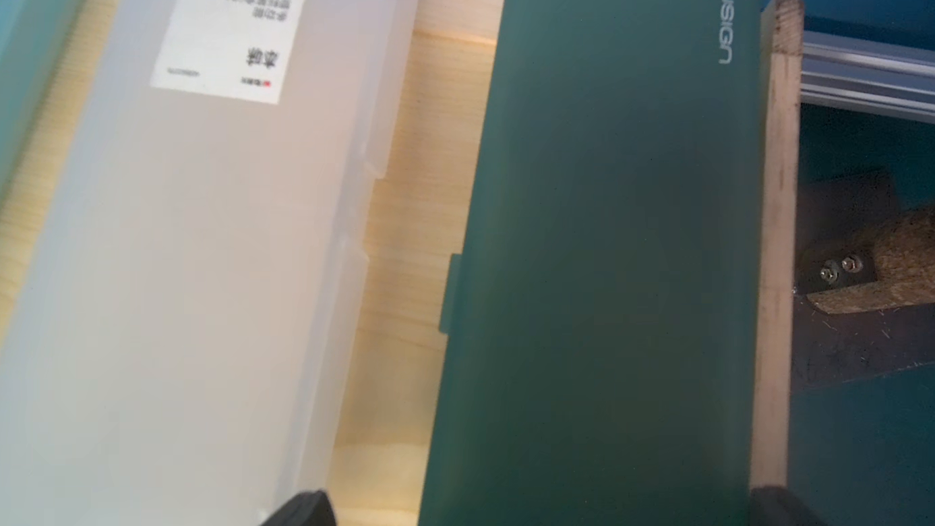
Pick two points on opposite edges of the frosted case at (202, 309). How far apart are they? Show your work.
Actual size ≈ 8.3 cm
Opposite edges: (36, 251), (348, 361)
Apparent size = √((348 - 36)² + (361 - 251)²) = 331 px
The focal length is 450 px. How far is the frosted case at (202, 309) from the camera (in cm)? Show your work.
Distance = focal length · actual size / apparent size = 450 · 8.3 / 331 = 11.3 cm
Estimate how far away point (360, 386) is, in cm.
13.8
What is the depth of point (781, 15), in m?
0.144
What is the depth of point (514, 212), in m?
0.113
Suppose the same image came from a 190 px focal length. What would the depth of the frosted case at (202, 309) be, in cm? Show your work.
Distance = focal length · actual size / apparent size = 190 · 8.3 / 331 = 4.8 cm
